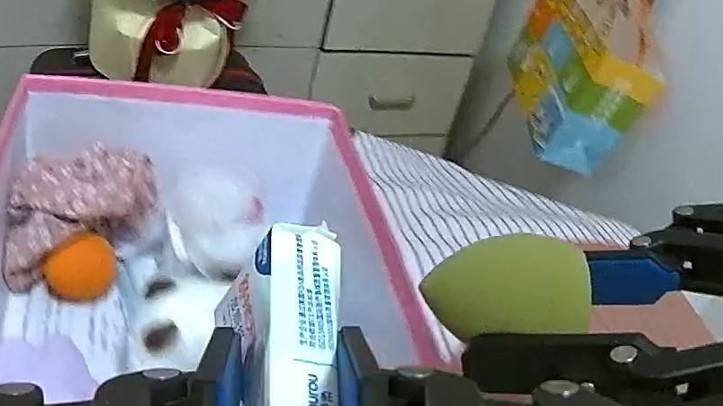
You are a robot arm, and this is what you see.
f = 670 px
Prompt: If you subtract the horizontal image position of the sponge from that of the white plush toy, measured from the left edge, is the result positive? Answer in JSON.
Response: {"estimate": "no"}

Prompt: Suppose I mirror this picture across its vertical axis. Would the white plush toy then appear on the right or left? Answer in JSON.
Response: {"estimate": "right"}

Prompt: Suppose the orange ball and the sponge switched positions. On which side of the sponge would the orange ball then be, right or left? Answer in JSON.
Response: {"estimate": "right"}

Prompt: To push the orange ball off the farther of the photo's left and right edges, which side of it do I poke, right or left? Answer in JSON.
Response: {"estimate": "left"}

